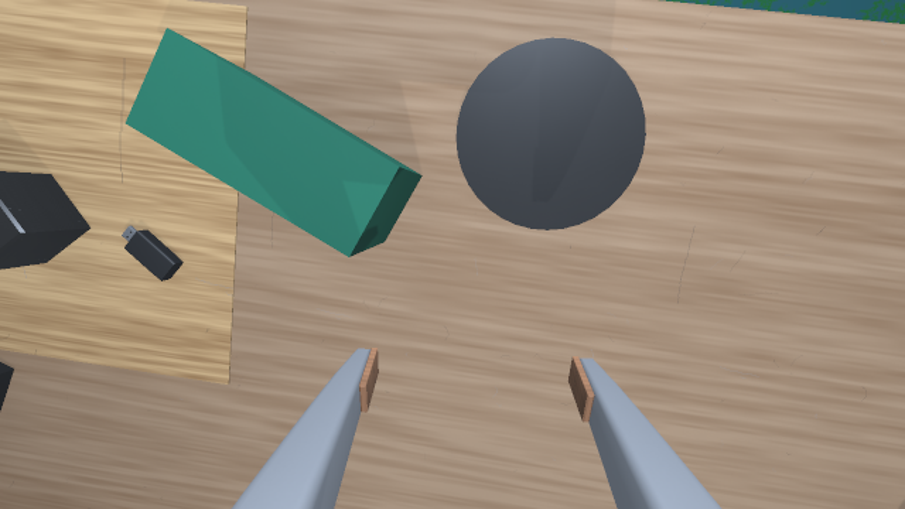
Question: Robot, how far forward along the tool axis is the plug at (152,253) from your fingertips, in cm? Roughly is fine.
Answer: About 9 cm.

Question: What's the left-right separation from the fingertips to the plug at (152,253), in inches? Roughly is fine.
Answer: Left by 7 in.

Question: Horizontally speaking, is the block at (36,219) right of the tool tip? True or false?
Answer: False.

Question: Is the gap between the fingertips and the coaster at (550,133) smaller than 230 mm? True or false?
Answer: True.

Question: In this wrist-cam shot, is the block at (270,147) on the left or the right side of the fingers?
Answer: Left.

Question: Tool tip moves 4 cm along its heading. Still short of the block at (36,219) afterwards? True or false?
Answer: True.

